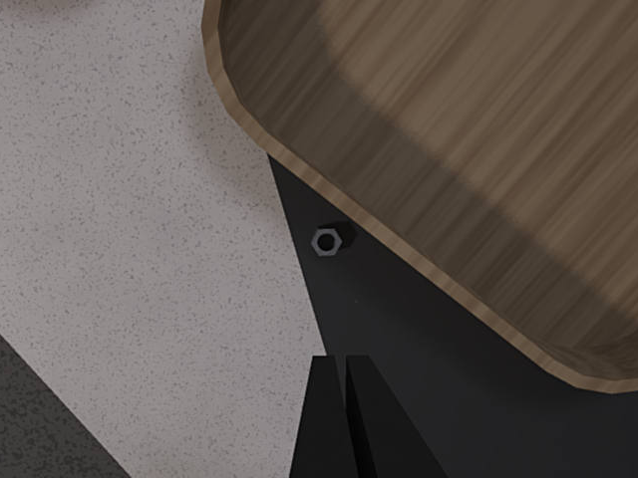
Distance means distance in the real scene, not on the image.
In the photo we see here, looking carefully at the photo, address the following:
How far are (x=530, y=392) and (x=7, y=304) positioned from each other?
269mm

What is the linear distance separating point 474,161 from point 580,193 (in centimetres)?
5.5

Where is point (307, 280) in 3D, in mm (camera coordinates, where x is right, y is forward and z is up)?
(-6, 290, -20)

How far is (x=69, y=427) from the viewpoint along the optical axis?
1.27m

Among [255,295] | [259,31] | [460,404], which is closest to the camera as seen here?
[259,31]

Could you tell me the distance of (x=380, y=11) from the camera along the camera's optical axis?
25.9 cm

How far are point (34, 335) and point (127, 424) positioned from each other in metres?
0.07

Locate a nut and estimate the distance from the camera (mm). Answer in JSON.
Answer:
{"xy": [326, 250], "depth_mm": 281}

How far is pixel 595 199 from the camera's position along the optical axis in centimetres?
28.5

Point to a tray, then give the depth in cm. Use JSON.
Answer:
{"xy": [513, 158], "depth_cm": 27.8}

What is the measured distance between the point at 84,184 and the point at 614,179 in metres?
0.25

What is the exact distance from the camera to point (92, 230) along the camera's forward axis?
0.912ft

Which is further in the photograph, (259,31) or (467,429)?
(467,429)

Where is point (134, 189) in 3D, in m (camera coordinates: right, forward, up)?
(-0.087, 0.275, 0.023)

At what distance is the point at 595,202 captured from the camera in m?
0.28

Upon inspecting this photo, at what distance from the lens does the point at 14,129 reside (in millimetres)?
265

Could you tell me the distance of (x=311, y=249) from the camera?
0.938 ft

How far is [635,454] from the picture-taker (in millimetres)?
324
